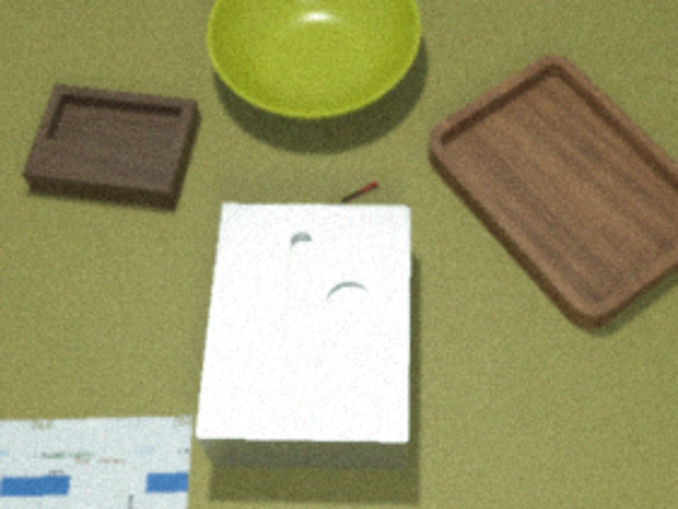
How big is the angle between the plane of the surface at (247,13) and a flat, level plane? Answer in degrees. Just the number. 52
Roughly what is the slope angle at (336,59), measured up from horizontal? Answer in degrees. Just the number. 0
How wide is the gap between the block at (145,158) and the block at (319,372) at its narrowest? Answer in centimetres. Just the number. 5
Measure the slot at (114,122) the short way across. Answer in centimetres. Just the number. 4
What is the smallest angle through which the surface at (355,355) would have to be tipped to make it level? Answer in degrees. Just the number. 0
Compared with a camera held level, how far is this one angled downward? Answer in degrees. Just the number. 63
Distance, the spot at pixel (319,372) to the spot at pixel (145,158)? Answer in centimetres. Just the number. 20
